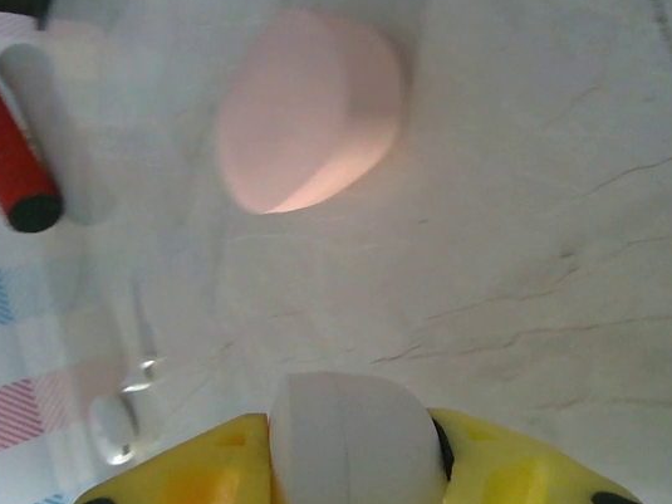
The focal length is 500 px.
From the camera, the surface at (98, 170) is more distant than the surface at (299, 392) by 23.1 centimetres.
From the lens, the white oval charging case at (351, 458) is about 6.4 centimetres away.
From the viewpoint of this photo, the surface at (112, 69) is 25.9 centimetres away.
The estimated distance from the surface at (648, 479) to the white oval charging case at (351, 458) is 7.0 centimetres.
Between the surface at (382, 228) and the surface at (243, 236), the lens is nearest to the surface at (382, 228).
The depth at the surface at (648, 479) is 9.6 centimetres.
The z-distance from the camera to the surface at (504, 228) is 10.9 centimetres.
